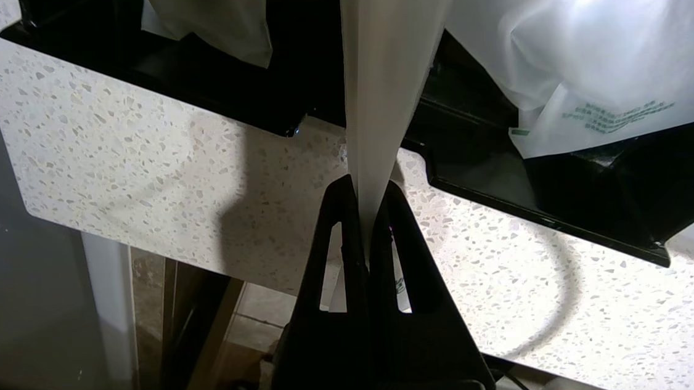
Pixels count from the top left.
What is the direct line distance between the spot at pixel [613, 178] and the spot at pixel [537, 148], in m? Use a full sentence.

The spot at pixel [613, 178] and the spot at pixel [537, 148] sit about 0.043 metres from each other.

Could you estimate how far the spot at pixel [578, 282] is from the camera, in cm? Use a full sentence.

In camera coordinates, the spot at pixel [578, 282] has a depth of 22.5 centimetres.

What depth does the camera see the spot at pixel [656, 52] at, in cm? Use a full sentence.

Seen from the camera, the spot at pixel [656, 52] lies at a depth of 10.8 centimetres.

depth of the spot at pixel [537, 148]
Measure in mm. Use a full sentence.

The estimated depth of the spot at pixel [537, 148] from the camera is 136 millimetres.

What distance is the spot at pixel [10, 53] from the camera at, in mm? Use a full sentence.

The distance from the camera to the spot at pixel [10, 53] is 168 millimetres.

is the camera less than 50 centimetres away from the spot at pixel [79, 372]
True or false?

false

